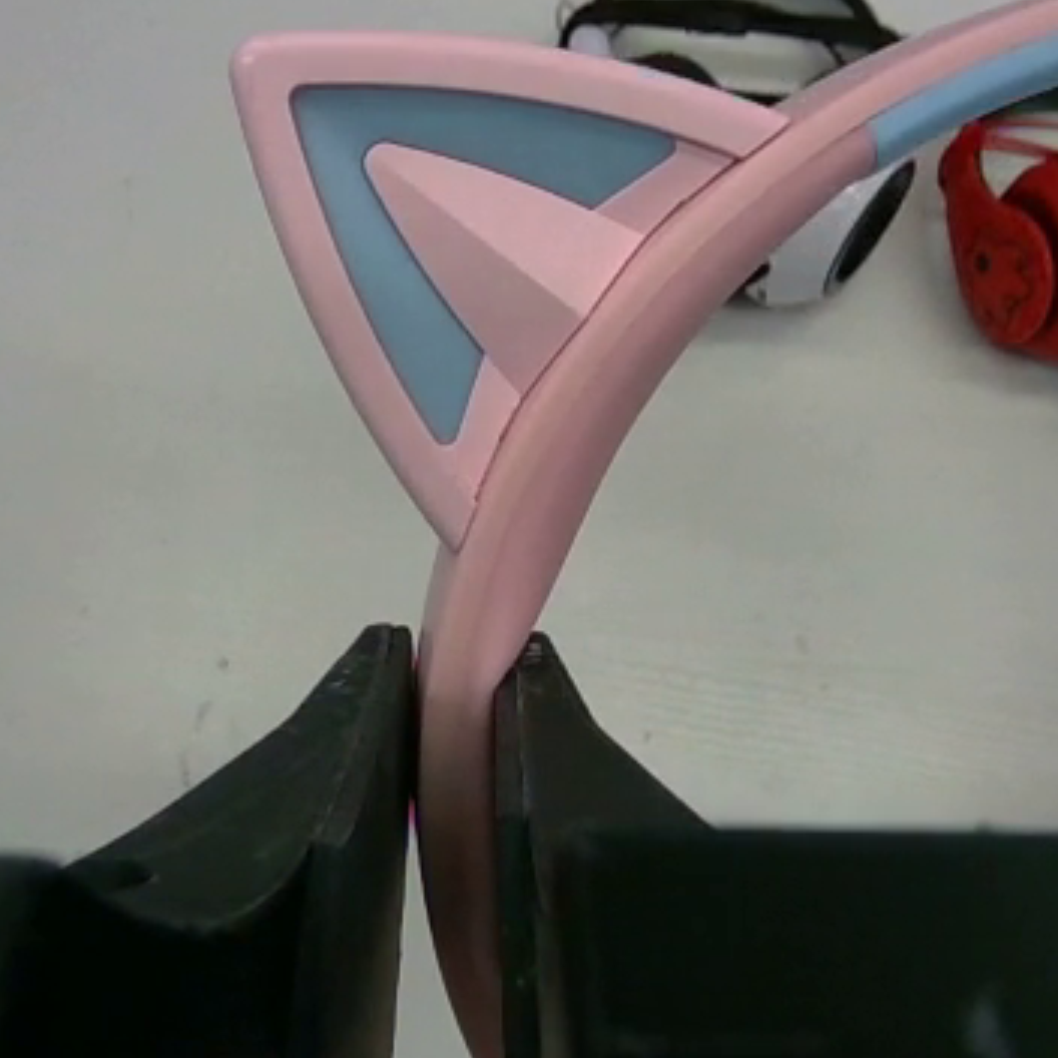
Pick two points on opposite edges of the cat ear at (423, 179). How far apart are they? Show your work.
True size ≈ 4.6 cm
Edge pixels: (250, 43), (590, 310)
Apparent size = √((590 − 250)² + (310 − 43)²) = 432 px
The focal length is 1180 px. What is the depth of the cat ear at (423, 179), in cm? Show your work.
Distance = focal length × true size / apparent size = 1180 × 4.6 / 432 = 12.6 cm
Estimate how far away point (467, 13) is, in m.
0.578
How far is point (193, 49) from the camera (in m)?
0.561
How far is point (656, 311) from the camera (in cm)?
11.8
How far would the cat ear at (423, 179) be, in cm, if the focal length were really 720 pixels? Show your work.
Distance = focal length × true size / apparent size = 720 × 4.6 / 432 = 7.7 cm
